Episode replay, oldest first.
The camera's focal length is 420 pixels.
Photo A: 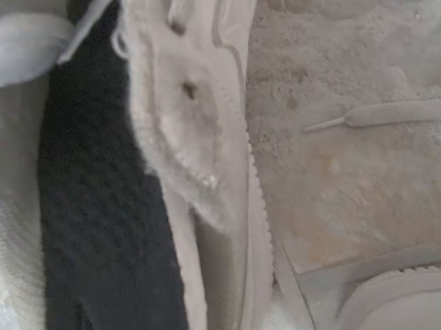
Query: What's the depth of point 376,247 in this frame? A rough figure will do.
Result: around 196 millimeters
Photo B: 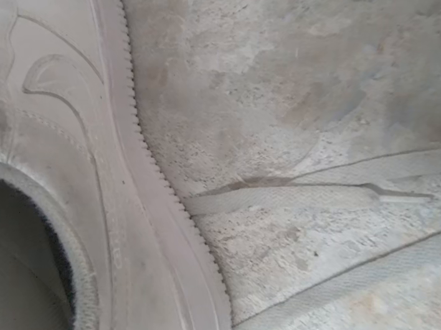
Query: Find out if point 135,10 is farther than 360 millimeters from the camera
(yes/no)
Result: no
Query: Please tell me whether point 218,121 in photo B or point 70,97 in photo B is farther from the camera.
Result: point 218,121 in photo B
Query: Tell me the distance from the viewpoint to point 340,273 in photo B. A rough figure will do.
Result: around 183 millimeters
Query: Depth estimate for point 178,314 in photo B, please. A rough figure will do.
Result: around 172 millimeters
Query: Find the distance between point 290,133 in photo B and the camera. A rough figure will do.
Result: around 192 millimeters
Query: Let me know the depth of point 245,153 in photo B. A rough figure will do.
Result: around 203 millimeters
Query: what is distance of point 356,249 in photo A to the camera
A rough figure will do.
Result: around 198 millimeters
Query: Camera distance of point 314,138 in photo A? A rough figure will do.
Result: around 205 millimeters
